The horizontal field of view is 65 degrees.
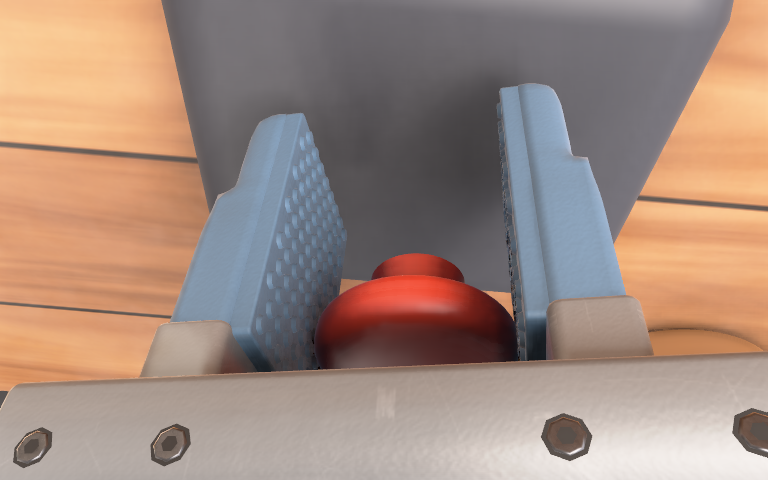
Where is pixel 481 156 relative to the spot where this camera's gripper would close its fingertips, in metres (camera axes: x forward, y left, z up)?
(0.011, -0.017, 0.005)

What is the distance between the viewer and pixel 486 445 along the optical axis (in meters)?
0.061

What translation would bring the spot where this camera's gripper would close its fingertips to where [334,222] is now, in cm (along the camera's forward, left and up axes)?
(0.6, 1.8, -1.1)

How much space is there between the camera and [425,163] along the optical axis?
0.474ft

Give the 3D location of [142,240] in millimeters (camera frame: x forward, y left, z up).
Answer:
(219, 88, 0)

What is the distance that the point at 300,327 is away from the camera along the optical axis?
0.353 ft

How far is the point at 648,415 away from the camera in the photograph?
60 mm

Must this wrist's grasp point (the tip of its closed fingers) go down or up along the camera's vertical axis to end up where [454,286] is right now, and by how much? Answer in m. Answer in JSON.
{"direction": "down", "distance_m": 0.023}

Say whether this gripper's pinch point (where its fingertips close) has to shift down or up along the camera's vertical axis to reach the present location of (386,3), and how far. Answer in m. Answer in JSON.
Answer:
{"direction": "up", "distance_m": 0.030}

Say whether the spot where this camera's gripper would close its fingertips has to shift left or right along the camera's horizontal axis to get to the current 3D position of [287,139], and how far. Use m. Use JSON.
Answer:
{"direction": "left", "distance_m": 0.025}

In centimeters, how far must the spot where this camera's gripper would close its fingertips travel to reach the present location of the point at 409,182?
1.9

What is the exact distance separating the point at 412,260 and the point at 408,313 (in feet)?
0.064

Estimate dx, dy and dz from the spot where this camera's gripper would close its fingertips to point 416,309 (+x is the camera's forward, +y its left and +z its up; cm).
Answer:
(-3.3, 0.1, -2.6)

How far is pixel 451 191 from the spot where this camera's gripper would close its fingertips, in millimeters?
23

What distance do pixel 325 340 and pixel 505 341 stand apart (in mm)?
31

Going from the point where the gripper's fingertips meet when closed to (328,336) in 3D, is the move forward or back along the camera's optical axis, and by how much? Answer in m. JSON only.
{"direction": "back", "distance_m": 0.026}

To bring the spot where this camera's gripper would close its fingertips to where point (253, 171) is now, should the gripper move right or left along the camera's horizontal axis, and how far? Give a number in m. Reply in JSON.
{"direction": "left", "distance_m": 0.030}

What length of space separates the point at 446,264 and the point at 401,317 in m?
0.022

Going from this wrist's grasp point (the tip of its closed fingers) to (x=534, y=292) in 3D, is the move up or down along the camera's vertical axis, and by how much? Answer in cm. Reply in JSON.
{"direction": "down", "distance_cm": 2.2}

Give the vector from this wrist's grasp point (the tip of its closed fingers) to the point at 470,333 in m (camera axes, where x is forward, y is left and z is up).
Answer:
(-0.031, -0.008, -0.030)
